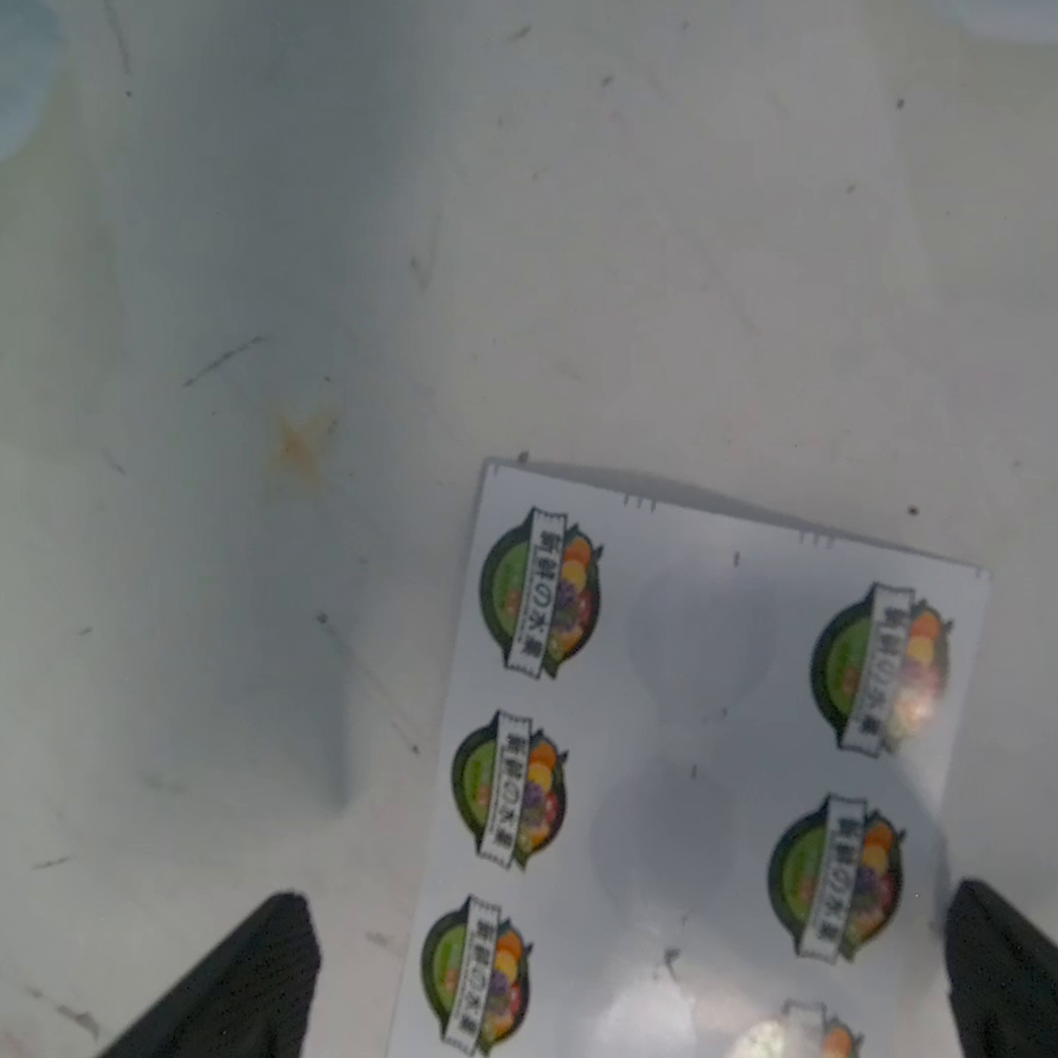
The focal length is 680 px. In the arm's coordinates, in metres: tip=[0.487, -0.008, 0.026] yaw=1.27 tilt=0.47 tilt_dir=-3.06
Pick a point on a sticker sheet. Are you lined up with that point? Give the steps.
Sticker sheet: at (692, 737)
Where the gripper would land: (630, 869)
Gap right in the picture ≈ 0.010 m
Gap up in the picture ≈ 0.020 m
Picture right, in the arm's axes = (cos(yaw), sin(yaw)) = (cos(1.27), sin(1.27)) = (0.296, 0.955)
Picture up, in the arm's axes = (-sin(yaw), cos(yaw)) = (-0.955, 0.296)
Move = gap right × picture right + gap up × picture up = 0.010 × (0.296, 0.955) + 0.020 × (-0.955, 0.296) = (-0.016, 0.015) m
Target = tip + move = (0.487, -0.008) + (-0.016, 0.015) = (0.471, 0.007) m
Length of the move = √((-0.016)² + 0.015²) = 0.022 m
Lined up (within 0.02 m)? 0.022 ≥ 0.02, so no
